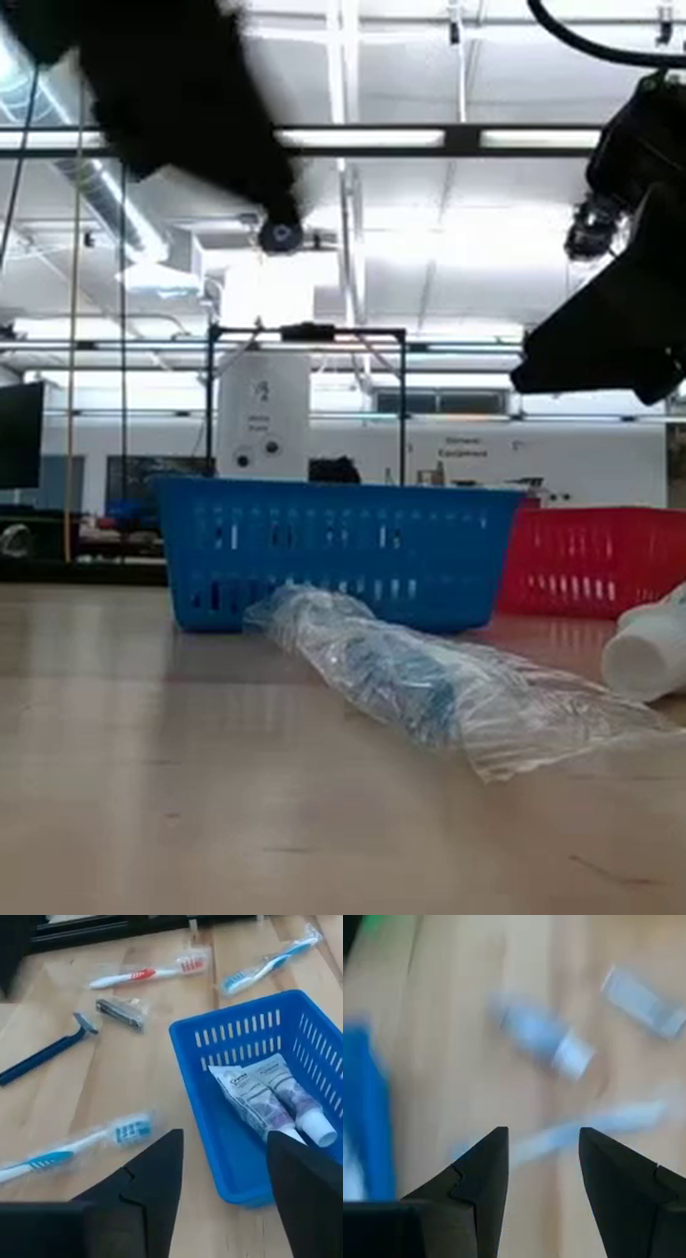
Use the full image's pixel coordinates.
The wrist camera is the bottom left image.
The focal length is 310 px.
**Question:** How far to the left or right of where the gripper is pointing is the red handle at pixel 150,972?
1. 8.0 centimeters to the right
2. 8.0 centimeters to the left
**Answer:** 2

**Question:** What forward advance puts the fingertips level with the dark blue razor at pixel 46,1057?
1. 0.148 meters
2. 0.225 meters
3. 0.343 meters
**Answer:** 2

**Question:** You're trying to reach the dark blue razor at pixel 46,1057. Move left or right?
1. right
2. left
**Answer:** 2

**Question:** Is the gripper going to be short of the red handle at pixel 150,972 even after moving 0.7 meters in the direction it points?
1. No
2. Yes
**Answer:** 1

